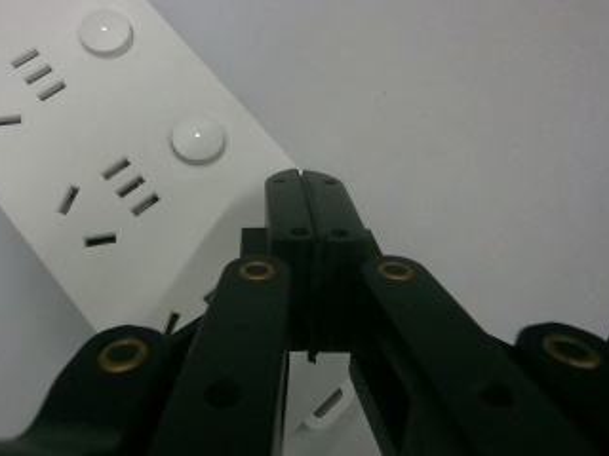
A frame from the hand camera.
- Depth reading at the round switch located at column 196, row 139? I need it in cm. A rough figure will do.
- Roughly 11 cm.
- Which is the more faraway one, the spot at pixel column 518, row 314 or the spot at pixel column 592, row 141?
- The spot at pixel column 592, row 141.
- Tell me the distance between the camera and the spot at pixel column 78, row 111. I need it in cm. A rough figure will do.
- Roughly 11 cm.
- Guess how far the spot at pixel column 585, row 337 is from the lens. I need it in cm. A rough figure will do.
- Roughly 7 cm.
- What is the Euclidean distance between the round switch located at column 196, row 139 and the spot at pixel column 585, row 337? I need it in cm. A rough figure will do.
- Roughly 9 cm.
- From this vantage point, how far off is the spot at pixel column 35, row 29? I need it in cm. A rough figure will do.
- Roughly 11 cm.
